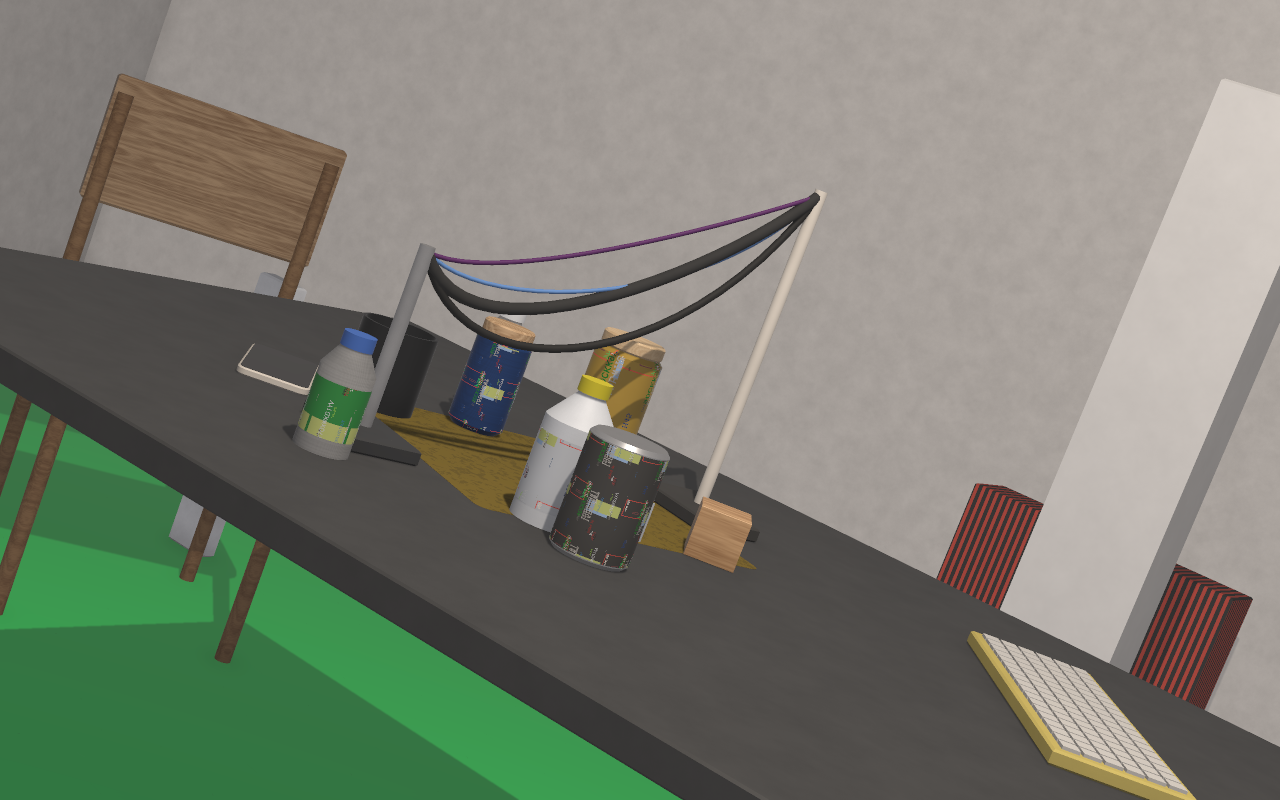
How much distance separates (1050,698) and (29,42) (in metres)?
4.70

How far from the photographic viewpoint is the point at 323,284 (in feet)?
19.42

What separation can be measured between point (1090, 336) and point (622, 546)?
376.1 centimetres

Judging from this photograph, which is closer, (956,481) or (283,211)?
(283,211)

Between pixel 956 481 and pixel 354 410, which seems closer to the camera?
pixel 354 410

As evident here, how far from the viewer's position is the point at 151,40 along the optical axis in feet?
19.99

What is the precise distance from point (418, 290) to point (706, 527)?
352mm

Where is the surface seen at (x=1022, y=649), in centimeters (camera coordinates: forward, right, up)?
(182.9, 38.0, -24.8)

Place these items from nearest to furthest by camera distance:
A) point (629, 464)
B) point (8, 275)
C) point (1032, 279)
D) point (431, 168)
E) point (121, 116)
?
point (629, 464) → point (8, 275) → point (121, 116) → point (1032, 279) → point (431, 168)

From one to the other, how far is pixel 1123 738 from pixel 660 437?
155.30 inches

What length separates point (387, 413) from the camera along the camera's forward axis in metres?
1.87

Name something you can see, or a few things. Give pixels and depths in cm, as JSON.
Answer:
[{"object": "cube", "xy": [718, 534], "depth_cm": 175.0}, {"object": "bottle", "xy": [559, 452], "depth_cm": 162.8}]

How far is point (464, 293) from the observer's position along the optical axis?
5.640ft

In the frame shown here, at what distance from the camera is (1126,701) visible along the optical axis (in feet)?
6.10

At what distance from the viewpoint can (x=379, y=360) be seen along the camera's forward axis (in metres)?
1.70

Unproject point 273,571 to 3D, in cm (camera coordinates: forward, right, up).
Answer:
(368.1, -73.2, -34.3)

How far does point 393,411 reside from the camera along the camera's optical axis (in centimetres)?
187.5

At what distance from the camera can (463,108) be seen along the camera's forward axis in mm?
5747
